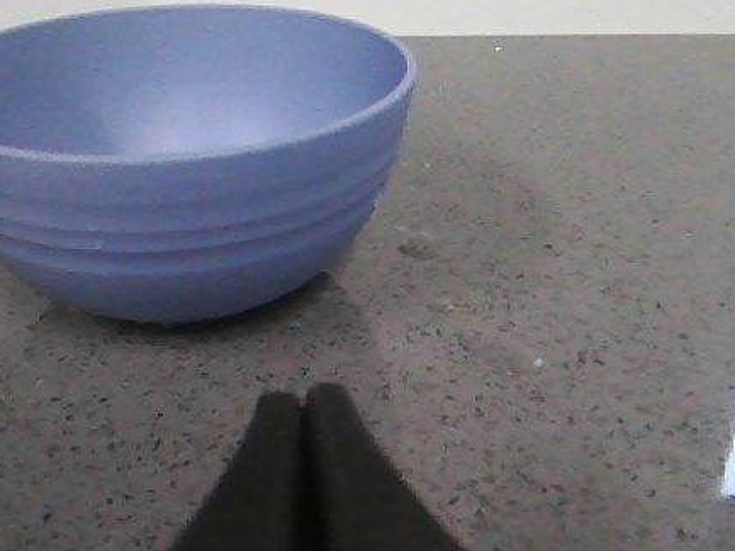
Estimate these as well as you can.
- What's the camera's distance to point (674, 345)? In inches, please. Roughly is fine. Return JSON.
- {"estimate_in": 10}
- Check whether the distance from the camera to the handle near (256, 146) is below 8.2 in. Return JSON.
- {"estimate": null}
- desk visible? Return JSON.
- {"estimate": true}
